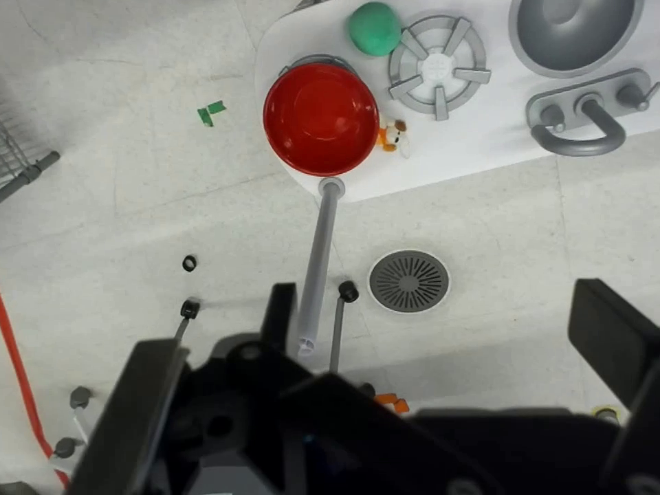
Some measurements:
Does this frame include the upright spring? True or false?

False.

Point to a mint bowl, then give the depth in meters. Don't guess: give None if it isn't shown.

None

